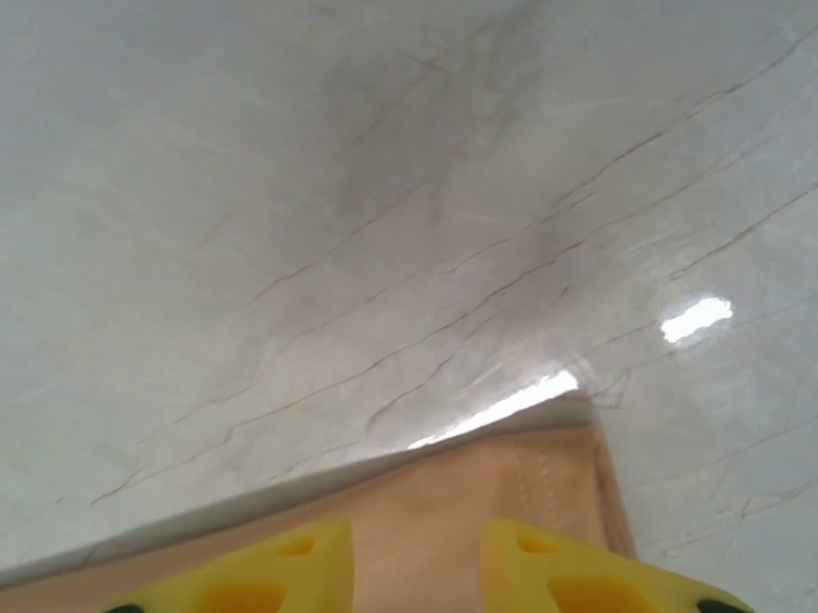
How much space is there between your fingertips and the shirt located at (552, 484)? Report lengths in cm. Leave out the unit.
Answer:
5.0
